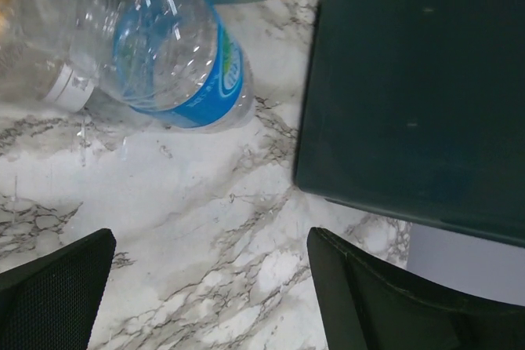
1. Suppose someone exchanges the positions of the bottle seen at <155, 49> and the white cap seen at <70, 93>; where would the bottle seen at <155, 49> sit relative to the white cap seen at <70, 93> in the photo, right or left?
Left
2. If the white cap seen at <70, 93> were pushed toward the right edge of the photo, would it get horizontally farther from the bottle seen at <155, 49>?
No
